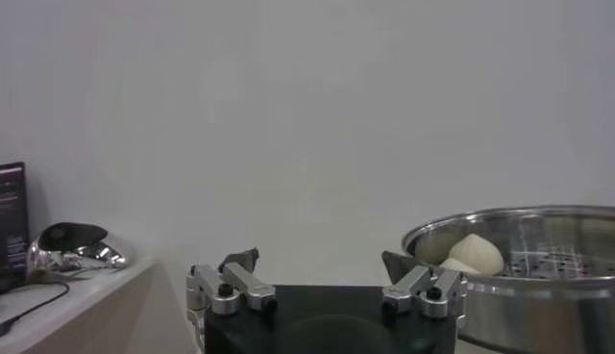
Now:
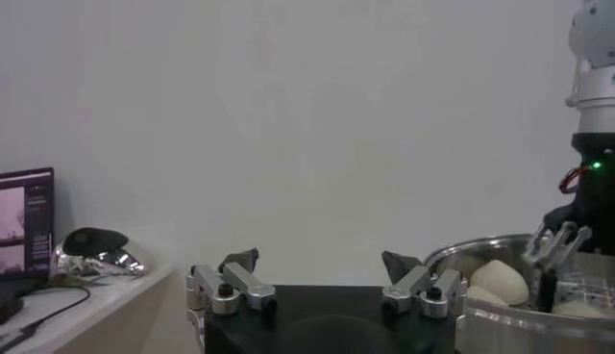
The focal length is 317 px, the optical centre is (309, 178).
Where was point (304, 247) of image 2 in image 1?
[287, 232]
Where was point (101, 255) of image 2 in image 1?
[80, 249]
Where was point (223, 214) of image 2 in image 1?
[204, 203]
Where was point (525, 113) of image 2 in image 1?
[499, 91]
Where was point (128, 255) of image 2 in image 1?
[108, 248]
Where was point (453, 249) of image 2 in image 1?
[431, 226]
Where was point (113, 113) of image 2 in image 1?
[85, 103]
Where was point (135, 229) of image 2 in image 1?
[115, 221]
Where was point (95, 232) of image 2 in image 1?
[72, 227]
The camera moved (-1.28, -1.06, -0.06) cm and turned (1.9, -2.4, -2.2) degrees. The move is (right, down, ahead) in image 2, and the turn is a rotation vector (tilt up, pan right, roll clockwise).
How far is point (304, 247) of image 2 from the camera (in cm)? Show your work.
Same point in image 1: (287, 232)
Lens distortion: small
Corrected for the turn = (287, 232) rotated by (-1.9, 2.4, 2.2) degrees = (298, 242)
Shift in x = 298 - 304 = -6 px, too small to triangulate
Depth by eye ~ 68.0 cm
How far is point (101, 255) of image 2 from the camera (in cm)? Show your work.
Same point in image 1: (80, 249)
Lens distortion: small
Corrected for the turn = (80, 249) rotated by (-1.9, 2.4, 2.2) degrees = (95, 249)
Shift in x = 95 - 101 = -6 px, too small to triangulate
Depth by eye ~ 63.8 cm
